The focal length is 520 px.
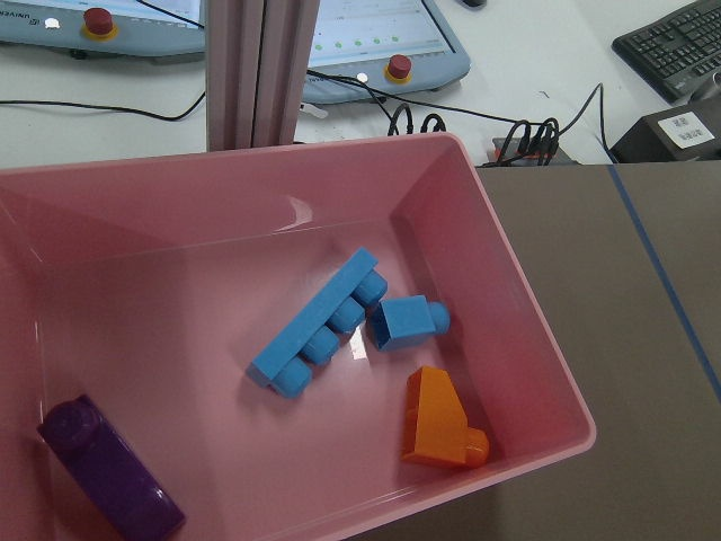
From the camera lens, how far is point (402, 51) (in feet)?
2.32

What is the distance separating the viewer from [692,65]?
2.915 ft

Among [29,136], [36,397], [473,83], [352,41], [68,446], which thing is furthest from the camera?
[473,83]

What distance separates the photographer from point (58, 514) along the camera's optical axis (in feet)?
1.03

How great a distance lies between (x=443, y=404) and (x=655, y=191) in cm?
39.0

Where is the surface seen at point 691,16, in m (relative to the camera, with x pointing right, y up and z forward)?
(0.613, 0.478, 0.966)

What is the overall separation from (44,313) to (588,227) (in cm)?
49.0

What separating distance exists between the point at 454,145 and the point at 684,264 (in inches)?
12.36

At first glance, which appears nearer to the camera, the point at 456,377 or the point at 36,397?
the point at 36,397

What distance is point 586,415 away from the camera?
320 mm

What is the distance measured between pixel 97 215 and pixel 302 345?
164 millimetres

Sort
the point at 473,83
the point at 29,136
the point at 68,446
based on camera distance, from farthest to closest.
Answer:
the point at 473,83, the point at 29,136, the point at 68,446

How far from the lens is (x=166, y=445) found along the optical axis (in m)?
0.35

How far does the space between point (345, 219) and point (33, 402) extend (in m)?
0.26

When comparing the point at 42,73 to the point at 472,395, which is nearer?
the point at 472,395

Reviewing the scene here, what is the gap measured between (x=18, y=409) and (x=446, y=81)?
2.022 feet

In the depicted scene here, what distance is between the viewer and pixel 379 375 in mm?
404

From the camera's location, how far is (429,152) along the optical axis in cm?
40.9

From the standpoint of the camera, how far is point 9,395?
28.8cm

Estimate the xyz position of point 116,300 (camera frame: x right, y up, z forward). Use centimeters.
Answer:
(-17.8, -2.0, 38.2)

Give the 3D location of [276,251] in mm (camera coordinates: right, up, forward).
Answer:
(-70, 18, 432)

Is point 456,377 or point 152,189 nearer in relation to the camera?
point 152,189

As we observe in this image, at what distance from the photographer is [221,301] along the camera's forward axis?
15.79 inches
